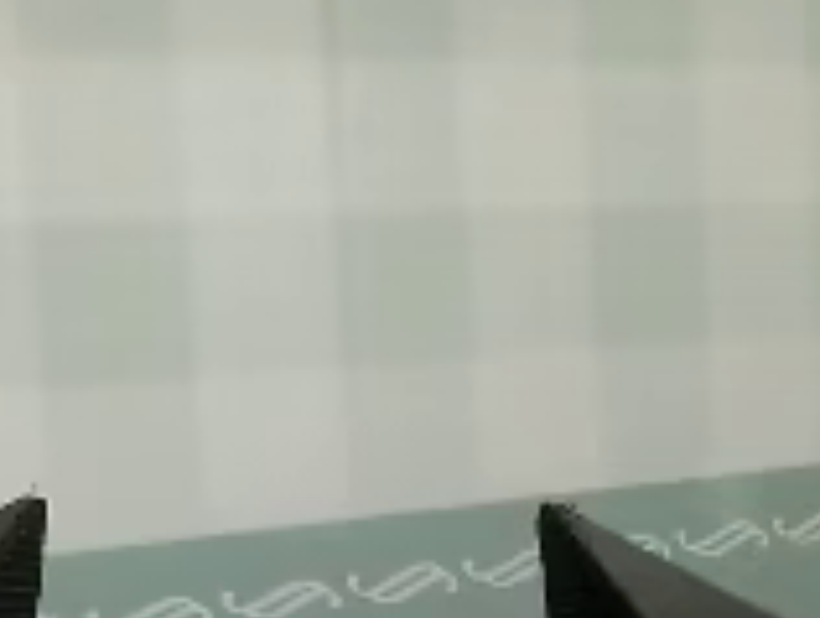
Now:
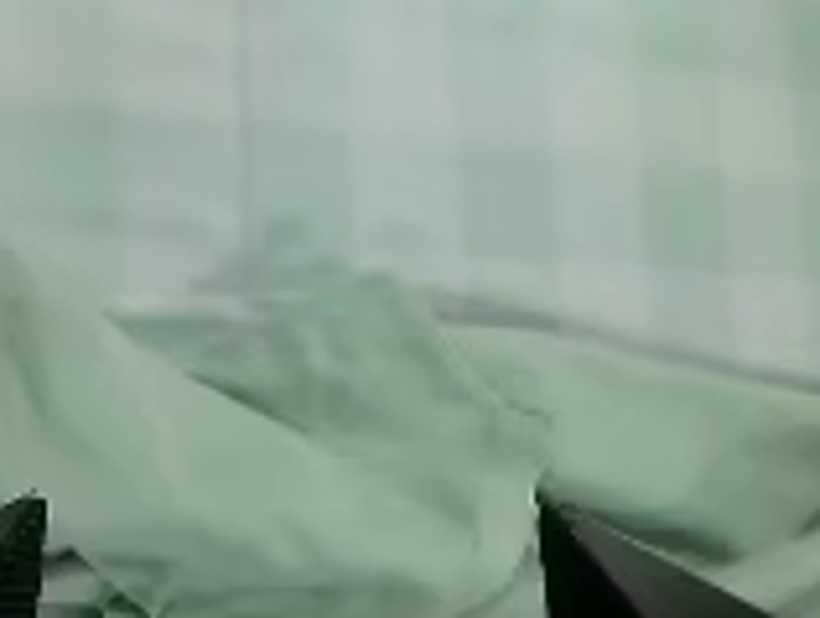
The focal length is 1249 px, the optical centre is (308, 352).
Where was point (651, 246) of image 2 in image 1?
out of view
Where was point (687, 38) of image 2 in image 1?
out of view
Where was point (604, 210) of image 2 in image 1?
out of view
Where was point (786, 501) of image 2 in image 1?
out of view
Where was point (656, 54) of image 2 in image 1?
out of view
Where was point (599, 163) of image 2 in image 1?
out of view
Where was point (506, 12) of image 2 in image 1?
out of view
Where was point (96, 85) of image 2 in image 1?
out of view
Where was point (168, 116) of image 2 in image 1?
out of view
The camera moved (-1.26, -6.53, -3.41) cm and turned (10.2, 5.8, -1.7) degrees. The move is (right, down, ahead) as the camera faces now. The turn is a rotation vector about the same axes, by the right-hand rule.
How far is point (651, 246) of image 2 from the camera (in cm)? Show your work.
Same point in image 1: out of view, so can't triangulate
Estimated depth ~ 44.6 cm
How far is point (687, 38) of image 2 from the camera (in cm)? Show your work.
Same point in image 1: out of view, so can't triangulate
Estimated depth ~ 46.7 cm
